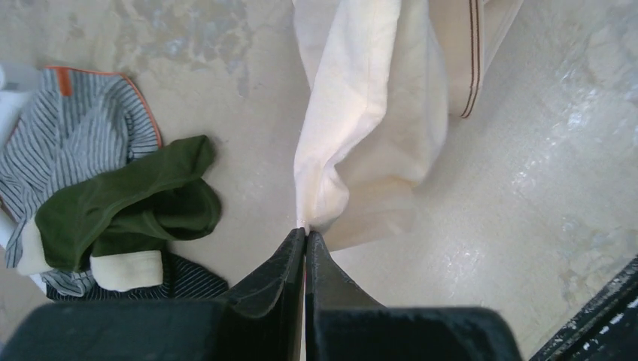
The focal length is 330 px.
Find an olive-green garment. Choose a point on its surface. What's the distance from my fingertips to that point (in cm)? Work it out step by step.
Where the fingertips would meet: at (307, 235), depth ≈ 14.8 cm
Olive-green garment: at (147, 204), depth ≈ 31.7 cm
Ahead = object depth − fingertip depth = 31.7 − 14.8 = 16.9 cm
Right of the fingertips ≈ -16.6 cm
Down from the fingertips ≈ -0.2 cm
Straight-line distance = √(ahead² + right² + down²) = √(16.9² + (-16.6)² + (-0.2)²) = 23.7 cm
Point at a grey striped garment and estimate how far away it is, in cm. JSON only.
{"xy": [85, 129], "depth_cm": 34.3}
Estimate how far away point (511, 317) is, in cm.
29.6
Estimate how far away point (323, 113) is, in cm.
15.3
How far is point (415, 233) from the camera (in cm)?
30.6
